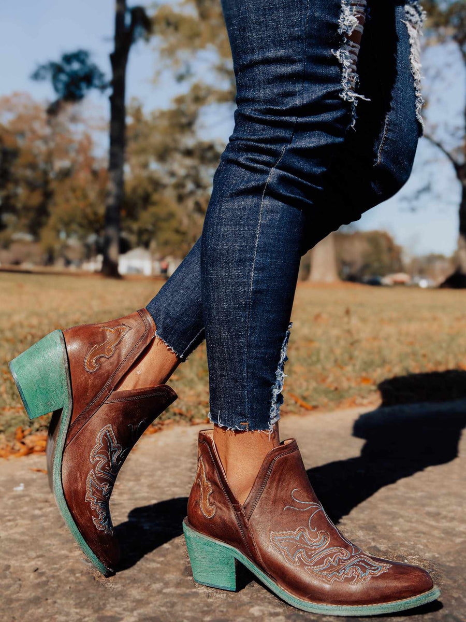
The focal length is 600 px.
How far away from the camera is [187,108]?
2555 centimetres

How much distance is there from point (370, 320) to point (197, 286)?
536 centimetres

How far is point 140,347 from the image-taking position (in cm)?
132

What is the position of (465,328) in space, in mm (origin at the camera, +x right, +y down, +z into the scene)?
(2321, 179, 5996)

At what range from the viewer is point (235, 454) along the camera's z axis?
1182 mm

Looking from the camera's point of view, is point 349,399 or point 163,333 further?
point 349,399

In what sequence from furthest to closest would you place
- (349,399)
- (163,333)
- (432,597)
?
(349,399), (163,333), (432,597)

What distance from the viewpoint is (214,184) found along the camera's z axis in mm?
1255

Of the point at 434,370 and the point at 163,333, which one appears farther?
the point at 434,370

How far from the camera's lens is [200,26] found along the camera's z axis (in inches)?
770

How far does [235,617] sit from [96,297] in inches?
273

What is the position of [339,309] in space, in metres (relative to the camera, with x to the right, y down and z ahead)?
(1.40, -0.02, 7.83)

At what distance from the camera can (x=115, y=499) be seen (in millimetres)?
1636

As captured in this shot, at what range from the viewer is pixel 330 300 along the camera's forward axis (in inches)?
401

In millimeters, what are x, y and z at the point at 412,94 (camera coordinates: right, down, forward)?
(442, -531, 1475)

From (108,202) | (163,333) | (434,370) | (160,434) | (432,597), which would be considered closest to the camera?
(432,597)

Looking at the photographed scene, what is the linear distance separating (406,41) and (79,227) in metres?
37.4

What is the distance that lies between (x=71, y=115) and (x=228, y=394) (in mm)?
32371

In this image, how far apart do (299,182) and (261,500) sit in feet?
2.03

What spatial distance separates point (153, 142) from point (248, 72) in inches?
1192

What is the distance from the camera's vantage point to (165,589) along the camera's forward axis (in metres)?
1.16

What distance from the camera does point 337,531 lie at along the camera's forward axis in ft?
3.86

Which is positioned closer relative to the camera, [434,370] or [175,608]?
[175,608]
